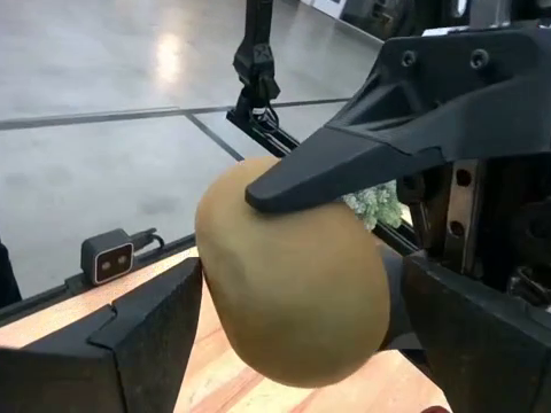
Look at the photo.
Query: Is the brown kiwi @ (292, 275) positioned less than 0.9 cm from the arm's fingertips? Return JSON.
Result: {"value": false}
